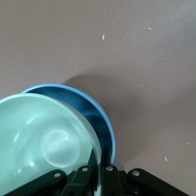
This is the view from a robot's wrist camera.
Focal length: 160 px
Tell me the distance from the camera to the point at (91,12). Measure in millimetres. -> I'd estimate 201 mm.
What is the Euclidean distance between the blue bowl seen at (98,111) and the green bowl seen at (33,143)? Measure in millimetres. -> My estimate is 89 mm.
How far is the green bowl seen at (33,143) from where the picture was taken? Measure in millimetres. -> Looks like 204 mm.
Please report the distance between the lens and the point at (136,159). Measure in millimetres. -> 222 mm, roughly.
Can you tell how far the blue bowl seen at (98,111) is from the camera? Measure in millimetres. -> It's about 208 mm away.
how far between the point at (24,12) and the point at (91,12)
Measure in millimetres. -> Just about 90 mm.
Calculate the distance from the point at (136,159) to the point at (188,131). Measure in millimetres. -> About 82 mm.
